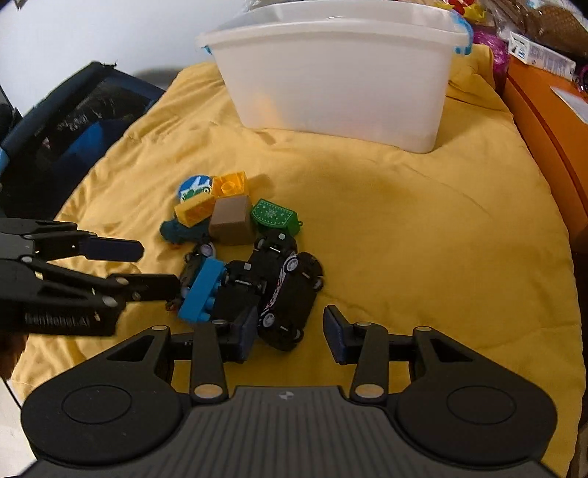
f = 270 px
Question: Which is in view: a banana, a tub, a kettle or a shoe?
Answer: Tub

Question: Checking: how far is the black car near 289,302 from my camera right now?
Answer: ~15.9 cm

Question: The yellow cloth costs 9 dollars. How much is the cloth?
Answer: 9 dollars

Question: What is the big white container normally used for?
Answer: It is used for storing or carrying things.

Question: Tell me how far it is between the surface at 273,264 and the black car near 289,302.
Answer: ~3.4 cm

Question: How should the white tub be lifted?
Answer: By its rim, kept level

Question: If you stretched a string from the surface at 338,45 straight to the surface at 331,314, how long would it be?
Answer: ~21.4 cm

